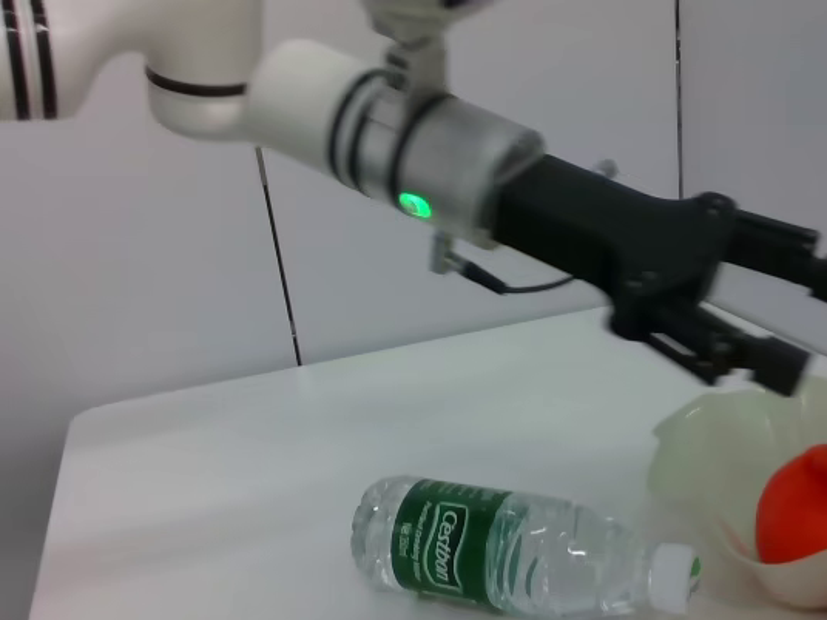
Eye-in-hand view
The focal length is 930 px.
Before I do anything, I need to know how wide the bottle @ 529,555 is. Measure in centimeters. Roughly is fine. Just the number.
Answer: 6
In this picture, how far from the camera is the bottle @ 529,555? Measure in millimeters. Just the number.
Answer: 457
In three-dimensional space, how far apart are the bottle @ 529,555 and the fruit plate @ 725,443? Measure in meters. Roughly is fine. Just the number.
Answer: 0.17
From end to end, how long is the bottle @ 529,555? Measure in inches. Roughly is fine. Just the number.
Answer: 7
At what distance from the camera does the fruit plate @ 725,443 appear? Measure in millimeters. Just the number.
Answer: 565
